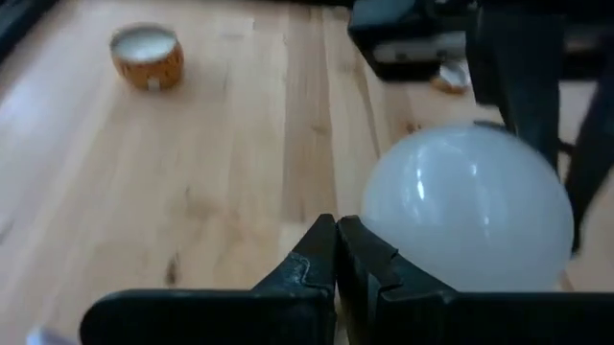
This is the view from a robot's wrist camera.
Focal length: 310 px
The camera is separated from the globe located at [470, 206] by 9 cm.
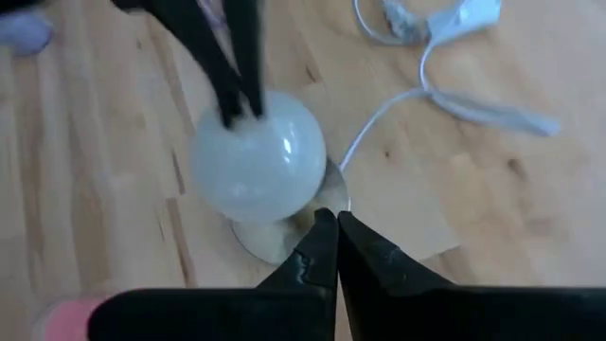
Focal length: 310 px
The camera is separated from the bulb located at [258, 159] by 11 cm.
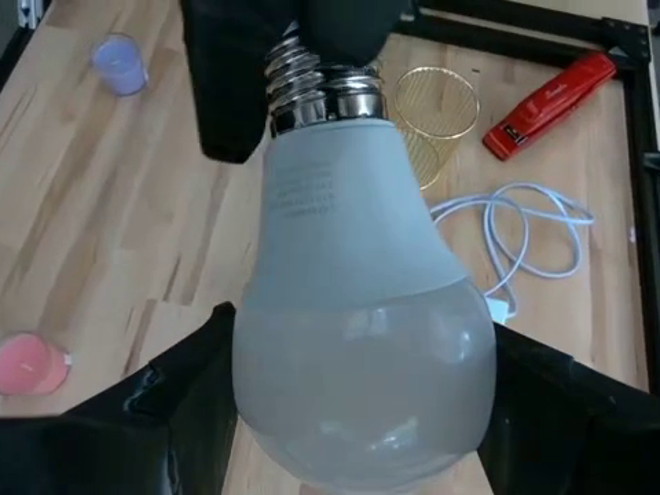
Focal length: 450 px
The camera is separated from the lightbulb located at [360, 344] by 8 cm.
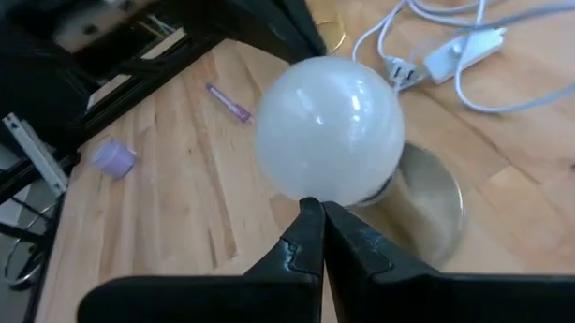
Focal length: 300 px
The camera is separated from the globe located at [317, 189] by 11 cm.
